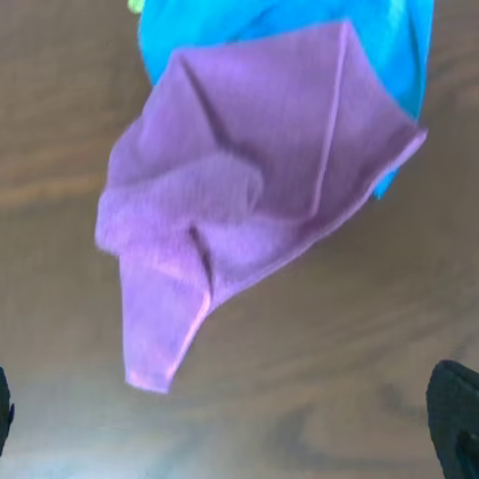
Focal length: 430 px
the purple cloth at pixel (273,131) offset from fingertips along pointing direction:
24.1 cm
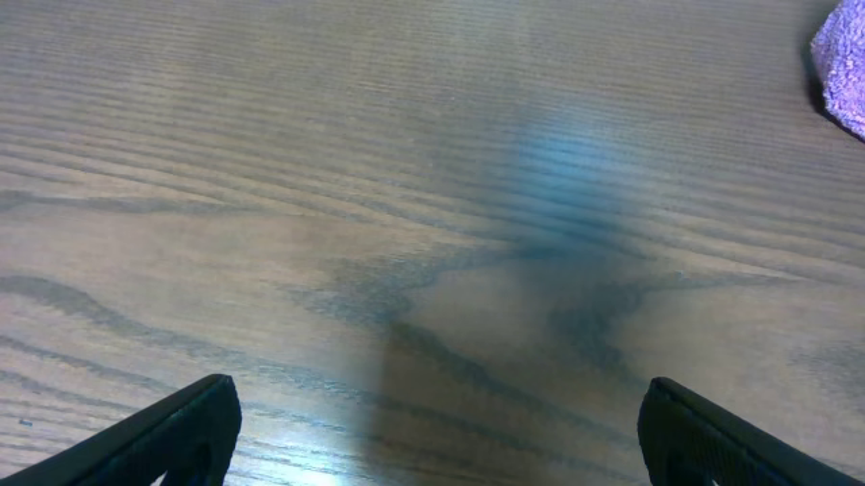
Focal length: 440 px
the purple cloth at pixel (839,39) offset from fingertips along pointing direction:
19.3 cm
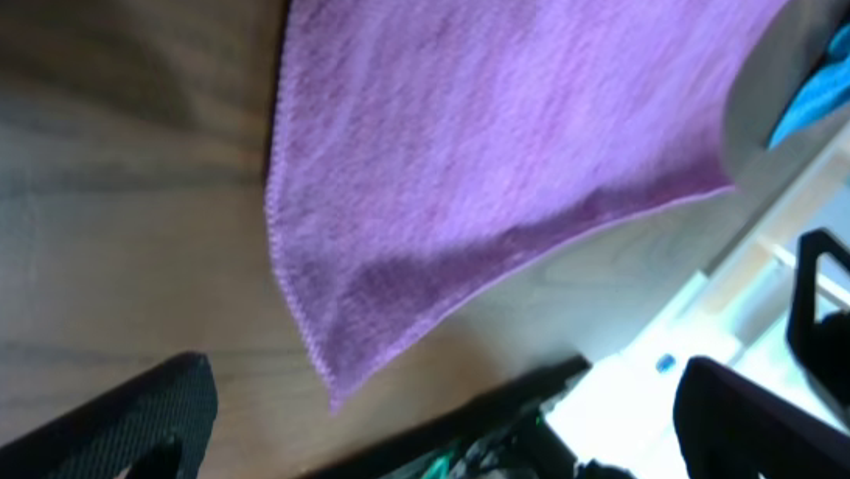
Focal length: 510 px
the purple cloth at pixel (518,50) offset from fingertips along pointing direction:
10.0 cm
